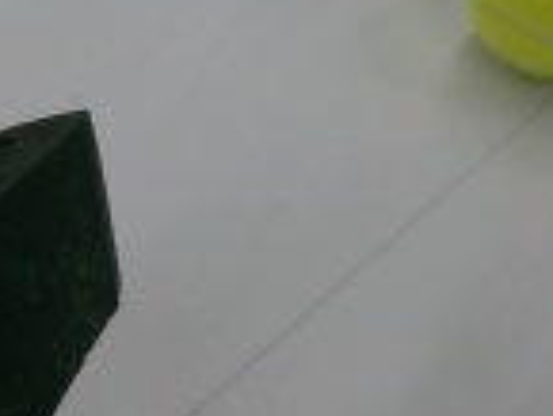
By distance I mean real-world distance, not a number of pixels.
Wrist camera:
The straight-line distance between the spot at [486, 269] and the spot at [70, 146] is 15.2cm.
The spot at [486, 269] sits 22.0cm from the camera.
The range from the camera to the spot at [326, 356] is 20.8cm.
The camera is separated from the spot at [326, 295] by 22.0cm.
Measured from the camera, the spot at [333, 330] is 21.3cm away.
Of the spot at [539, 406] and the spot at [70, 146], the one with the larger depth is the spot at [539, 406].
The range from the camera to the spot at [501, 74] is 27.2cm.
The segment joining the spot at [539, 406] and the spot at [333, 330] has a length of 5.5cm.
